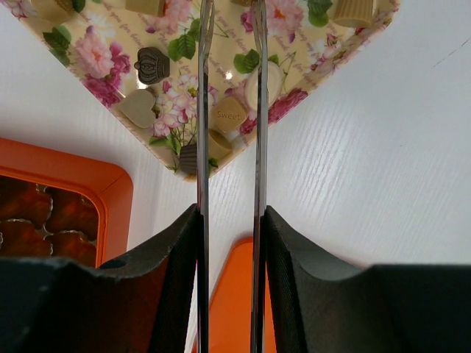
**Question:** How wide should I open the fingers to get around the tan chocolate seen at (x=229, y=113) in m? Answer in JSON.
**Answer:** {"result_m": 0.024}

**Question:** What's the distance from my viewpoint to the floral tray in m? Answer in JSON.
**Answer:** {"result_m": 0.219}

